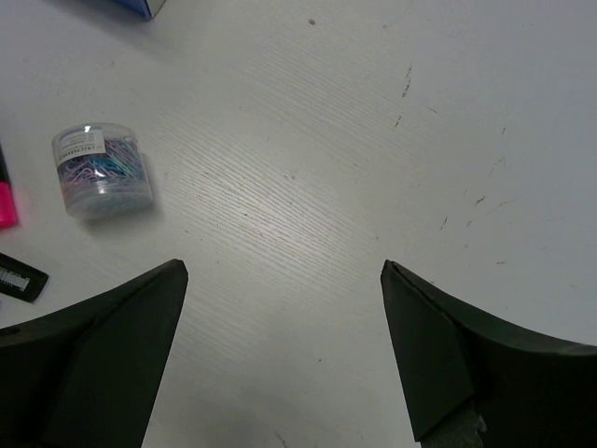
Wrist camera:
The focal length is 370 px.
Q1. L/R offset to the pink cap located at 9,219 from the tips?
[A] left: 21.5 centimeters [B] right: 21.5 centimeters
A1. [A]

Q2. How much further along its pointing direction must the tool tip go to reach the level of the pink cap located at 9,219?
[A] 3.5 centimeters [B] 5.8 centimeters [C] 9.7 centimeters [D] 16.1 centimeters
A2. [C]

